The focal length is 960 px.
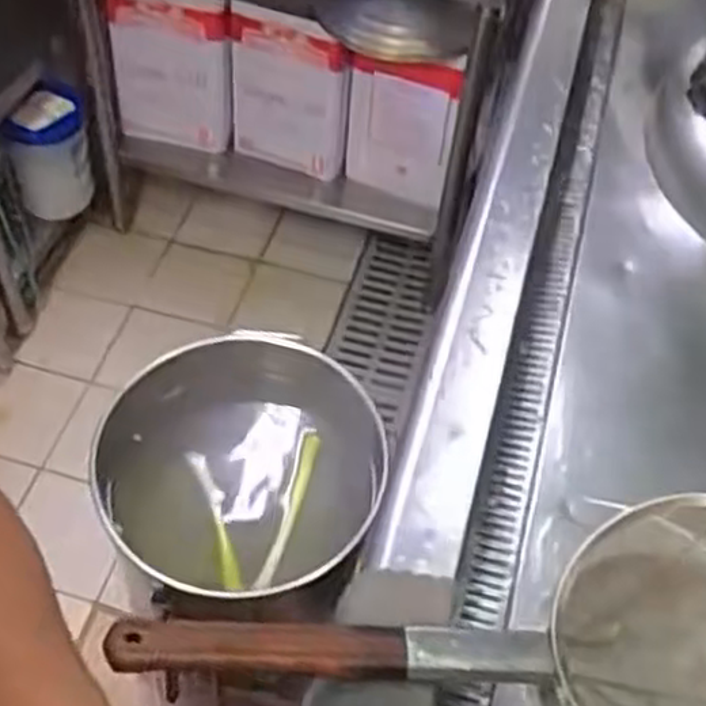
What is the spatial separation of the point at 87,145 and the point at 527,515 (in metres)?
1.23

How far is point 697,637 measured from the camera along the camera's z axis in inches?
31.06

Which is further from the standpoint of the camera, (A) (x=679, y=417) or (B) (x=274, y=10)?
(B) (x=274, y=10)

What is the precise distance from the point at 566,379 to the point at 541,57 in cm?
70.8

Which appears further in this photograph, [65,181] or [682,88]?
[65,181]

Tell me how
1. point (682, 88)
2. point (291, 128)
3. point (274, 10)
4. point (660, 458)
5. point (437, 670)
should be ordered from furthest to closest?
point (291, 128), point (274, 10), point (682, 88), point (660, 458), point (437, 670)

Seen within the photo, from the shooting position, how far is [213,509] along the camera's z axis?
102.9 centimetres

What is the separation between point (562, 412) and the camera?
3.123 feet

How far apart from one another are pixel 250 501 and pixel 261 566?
0.228 feet

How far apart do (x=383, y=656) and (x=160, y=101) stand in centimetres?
139.2

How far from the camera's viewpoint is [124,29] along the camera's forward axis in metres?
1.74

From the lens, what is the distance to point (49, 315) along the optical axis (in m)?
1.86

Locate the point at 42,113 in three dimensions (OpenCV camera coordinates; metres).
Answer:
(-0.580, -0.448, 1.768)

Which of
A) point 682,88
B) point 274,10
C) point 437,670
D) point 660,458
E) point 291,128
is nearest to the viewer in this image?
point 437,670

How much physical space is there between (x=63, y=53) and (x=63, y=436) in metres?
0.71

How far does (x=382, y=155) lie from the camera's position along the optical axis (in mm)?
1771

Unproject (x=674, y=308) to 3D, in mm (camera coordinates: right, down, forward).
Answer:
(326, -45, 994)

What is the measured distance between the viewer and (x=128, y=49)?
1791mm

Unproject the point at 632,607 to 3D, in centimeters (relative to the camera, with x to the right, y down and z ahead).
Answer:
(22.5, 20.5, 79.5)

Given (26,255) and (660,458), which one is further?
(26,255)

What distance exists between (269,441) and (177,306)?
93.0cm

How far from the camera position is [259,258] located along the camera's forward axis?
195.3cm

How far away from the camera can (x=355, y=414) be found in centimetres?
108.0
